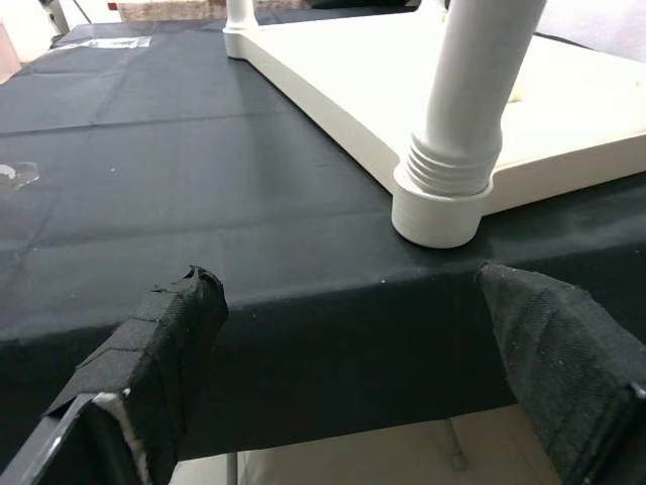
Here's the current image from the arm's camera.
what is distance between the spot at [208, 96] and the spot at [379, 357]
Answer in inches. 15
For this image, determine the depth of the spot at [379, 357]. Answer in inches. 10
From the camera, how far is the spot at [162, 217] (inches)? 11
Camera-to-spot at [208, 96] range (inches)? 19
